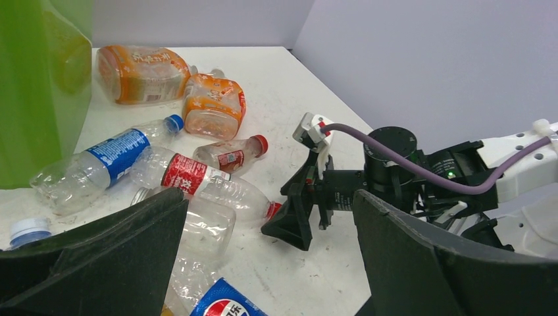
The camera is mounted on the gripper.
**Numbering them 1 and 2 from the right in this photo, which gets number 1, the bottle at (70, 182) or the blue cap at (175, 118)?**
the blue cap

**Put a dot at the midpoint of the blue cap at (175, 118) and the bottle at (70, 182): is the blue cap at (175, 118) to the dot's left or right?**
right

